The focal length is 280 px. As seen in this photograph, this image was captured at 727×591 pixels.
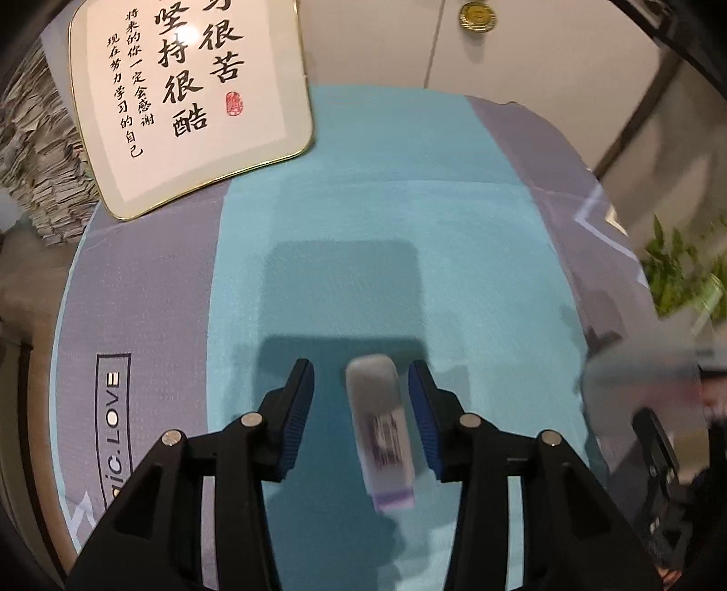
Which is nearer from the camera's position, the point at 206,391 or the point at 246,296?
the point at 206,391

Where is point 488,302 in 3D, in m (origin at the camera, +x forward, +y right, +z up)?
(0.161, 0.076, -0.003)

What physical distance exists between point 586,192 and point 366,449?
1.075 feet

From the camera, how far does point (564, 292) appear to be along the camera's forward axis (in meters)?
0.17

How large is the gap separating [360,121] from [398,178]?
0.09 m

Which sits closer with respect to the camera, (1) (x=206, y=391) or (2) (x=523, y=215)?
(1) (x=206, y=391)

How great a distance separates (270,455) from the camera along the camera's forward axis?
0.220 feet

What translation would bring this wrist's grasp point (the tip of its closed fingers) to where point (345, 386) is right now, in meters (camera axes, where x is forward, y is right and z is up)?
(0.007, -0.010, -0.011)

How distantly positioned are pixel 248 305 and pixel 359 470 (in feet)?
0.35

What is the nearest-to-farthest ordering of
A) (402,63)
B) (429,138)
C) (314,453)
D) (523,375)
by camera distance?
(314,453)
(523,375)
(429,138)
(402,63)

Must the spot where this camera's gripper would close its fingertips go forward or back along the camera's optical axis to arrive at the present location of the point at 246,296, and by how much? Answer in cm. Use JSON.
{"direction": "forward", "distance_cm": 2.2}

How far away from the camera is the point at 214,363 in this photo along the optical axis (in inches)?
5.34

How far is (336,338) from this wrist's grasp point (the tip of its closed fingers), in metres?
0.03

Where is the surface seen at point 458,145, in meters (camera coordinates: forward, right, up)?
(0.222, 0.087, 0.142)

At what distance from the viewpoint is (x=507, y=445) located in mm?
68

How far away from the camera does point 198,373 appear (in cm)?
13.2

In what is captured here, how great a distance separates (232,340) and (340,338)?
0.200ft

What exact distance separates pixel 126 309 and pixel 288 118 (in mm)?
183

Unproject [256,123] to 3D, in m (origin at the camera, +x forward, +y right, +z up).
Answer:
(0.167, -0.081, 0.129)

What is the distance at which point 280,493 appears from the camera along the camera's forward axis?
4.37 inches

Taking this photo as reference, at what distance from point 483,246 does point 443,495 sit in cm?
15.8

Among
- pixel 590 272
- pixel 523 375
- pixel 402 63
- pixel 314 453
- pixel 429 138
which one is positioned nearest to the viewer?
pixel 314 453

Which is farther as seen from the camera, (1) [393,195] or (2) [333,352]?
(1) [393,195]

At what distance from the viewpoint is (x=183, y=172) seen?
166mm

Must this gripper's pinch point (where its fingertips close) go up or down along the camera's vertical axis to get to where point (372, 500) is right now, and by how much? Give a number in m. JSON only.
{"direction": "down", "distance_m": 0.068}

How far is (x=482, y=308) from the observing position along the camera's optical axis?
15.9 cm

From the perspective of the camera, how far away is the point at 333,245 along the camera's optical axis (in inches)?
6.65
